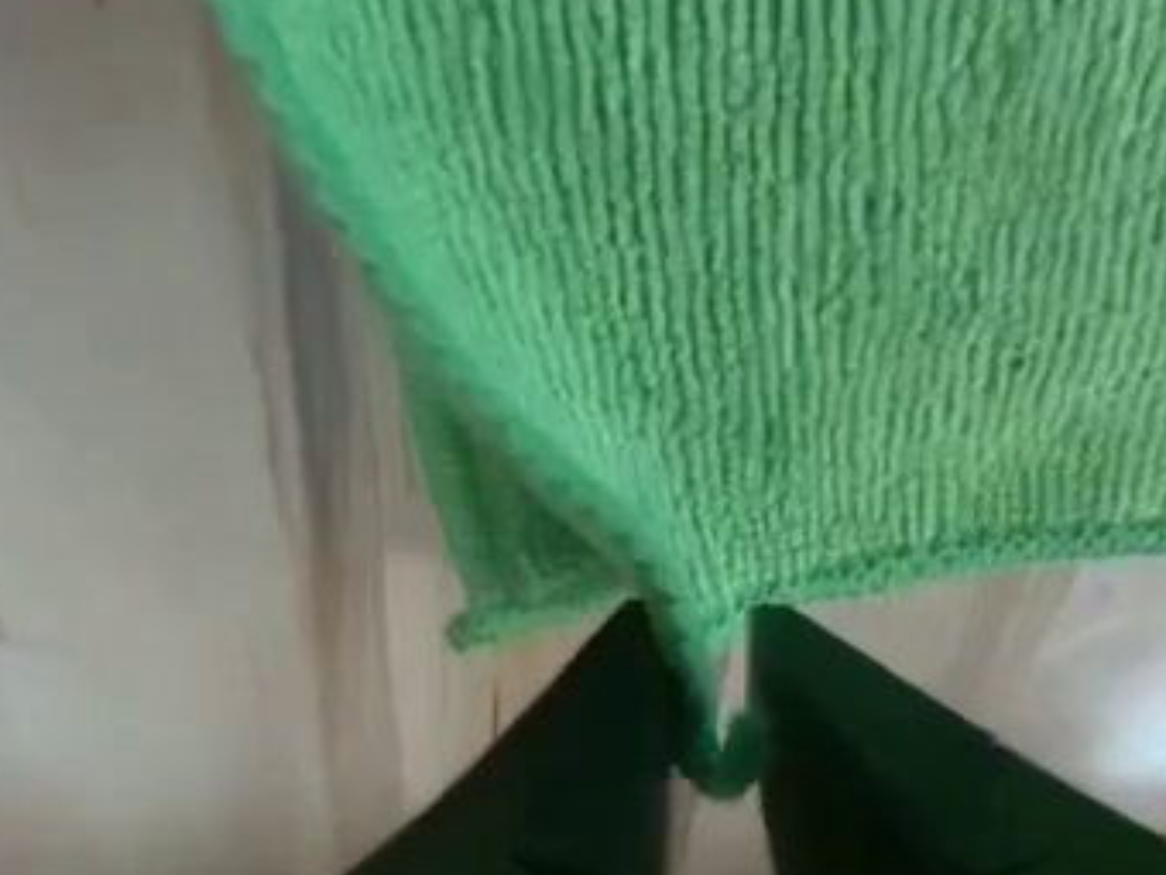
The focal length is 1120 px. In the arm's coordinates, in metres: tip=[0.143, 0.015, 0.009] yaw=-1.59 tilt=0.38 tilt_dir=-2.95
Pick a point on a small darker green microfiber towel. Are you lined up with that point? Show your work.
Small darker green microfiber towel: pixel (982, 207)
Where the gripper would land: (708, 496)
Gap right in the picture ≈ 0.020 m
Gap up in the picture ≈ 0.039 m
Picture right, in the arm's axes = (cos(yaw), sin(yaw)) = (cos(-1.59), sin(-1.59)) = (-0.019, -1.000)
Picture up, in the arm's axes = (-sin(yaw), cos(yaw)) = (1.000, -0.019)
Move = gap right × picture right + gap up × picture up = 0.020 × (-0.019, -1.000) + 0.039 × (1.000, -0.019) = (0.039, -0.021) m
Target = tip + move = (0.143, 0.015) + (0.039, -0.021) = (0.182, -0.006) m
Distance to move = √(0.039² + (-0.021)²) = 0.044 m
Lined up (within 0.02 m)? 0.044 ≥ 0.02, so no
